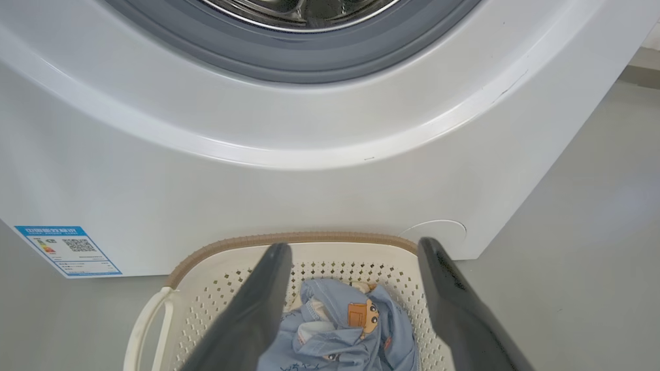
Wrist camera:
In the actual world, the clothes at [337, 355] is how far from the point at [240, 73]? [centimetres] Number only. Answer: 28.1
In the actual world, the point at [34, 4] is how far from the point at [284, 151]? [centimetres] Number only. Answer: 19.7
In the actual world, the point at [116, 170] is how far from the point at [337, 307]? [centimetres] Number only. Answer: 26.4
